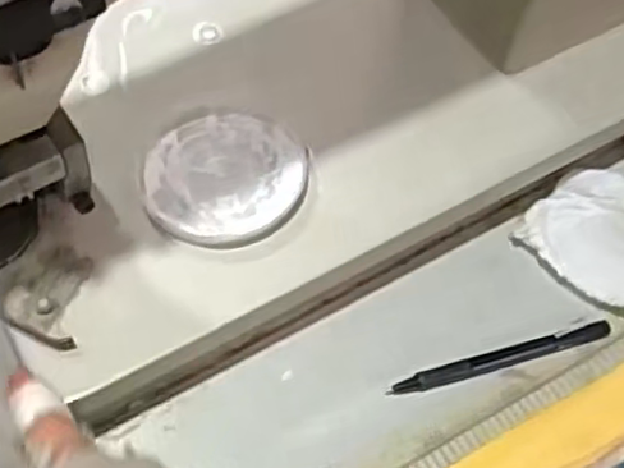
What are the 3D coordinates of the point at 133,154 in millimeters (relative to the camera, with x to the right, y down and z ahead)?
(-97, -44, 463)

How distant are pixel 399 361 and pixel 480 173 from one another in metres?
0.109

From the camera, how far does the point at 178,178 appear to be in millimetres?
455

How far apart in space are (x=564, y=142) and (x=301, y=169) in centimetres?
14.1

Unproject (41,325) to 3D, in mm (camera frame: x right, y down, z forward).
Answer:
(-131, 44, 404)

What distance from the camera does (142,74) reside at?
49.2 cm

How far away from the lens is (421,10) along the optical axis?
532mm

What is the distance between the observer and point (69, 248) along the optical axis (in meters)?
0.429

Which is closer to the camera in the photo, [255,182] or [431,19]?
[255,182]

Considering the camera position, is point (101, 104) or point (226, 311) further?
point (101, 104)

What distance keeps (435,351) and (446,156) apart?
0.345ft

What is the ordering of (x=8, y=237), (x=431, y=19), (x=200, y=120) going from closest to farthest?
(x=8, y=237)
(x=200, y=120)
(x=431, y=19)

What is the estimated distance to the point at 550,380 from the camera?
18.83 inches

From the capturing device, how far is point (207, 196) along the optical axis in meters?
0.451

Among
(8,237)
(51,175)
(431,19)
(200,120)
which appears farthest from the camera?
(431,19)

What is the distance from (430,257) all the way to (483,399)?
88mm

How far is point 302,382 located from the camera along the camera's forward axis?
461 mm

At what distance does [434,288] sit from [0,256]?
237 mm

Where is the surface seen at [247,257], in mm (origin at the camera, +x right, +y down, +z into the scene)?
(-33, 12, 433)

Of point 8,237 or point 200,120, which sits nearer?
point 8,237

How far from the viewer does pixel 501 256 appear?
50.8 centimetres

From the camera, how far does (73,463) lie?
12.42 inches

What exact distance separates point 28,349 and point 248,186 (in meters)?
0.142
